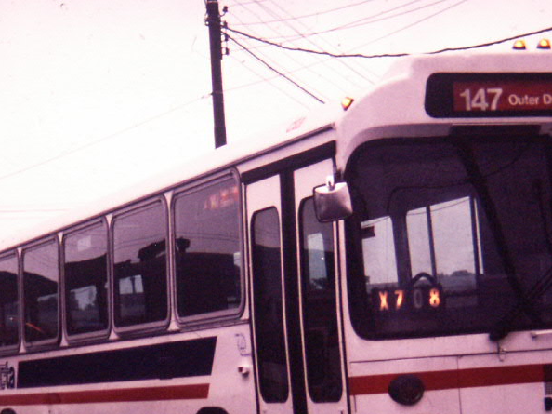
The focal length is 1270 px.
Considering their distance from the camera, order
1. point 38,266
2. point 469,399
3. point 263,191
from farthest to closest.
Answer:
point 38,266, point 263,191, point 469,399

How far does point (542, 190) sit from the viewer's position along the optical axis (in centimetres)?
770

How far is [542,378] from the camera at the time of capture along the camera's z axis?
7.45 m

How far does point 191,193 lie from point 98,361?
2.40 m

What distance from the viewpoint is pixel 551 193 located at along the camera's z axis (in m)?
7.70

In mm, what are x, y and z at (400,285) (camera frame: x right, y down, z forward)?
(738, 462, 7491)

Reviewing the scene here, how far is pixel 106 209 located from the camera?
11634 millimetres

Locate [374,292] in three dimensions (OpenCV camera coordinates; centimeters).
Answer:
(58, 50, 747)

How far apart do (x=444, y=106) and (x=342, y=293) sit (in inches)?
50.2

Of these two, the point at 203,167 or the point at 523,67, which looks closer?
the point at 523,67

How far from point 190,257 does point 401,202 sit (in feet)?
9.47

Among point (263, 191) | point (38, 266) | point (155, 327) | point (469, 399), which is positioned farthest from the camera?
point (38, 266)

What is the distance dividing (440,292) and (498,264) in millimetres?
381

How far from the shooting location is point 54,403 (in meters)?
12.6

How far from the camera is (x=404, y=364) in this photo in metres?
7.32

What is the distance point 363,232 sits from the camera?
7.49m

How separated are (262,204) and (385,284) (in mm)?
1579

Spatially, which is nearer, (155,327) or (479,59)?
(479,59)

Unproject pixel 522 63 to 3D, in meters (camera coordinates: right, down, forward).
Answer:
(1.51, -0.88, 7.89)

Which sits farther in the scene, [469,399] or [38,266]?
[38,266]

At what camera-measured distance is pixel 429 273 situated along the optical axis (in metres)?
7.47

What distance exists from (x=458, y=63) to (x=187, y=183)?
306cm

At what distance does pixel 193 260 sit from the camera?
9.89 m
